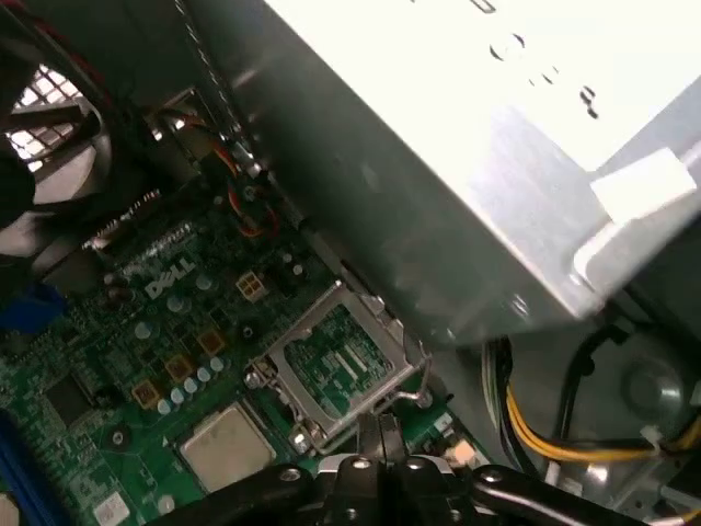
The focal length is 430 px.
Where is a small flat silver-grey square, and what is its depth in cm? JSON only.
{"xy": [227, 447], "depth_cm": 18.8}
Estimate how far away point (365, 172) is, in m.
0.099
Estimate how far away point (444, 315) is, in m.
0.128
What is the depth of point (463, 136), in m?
0.072
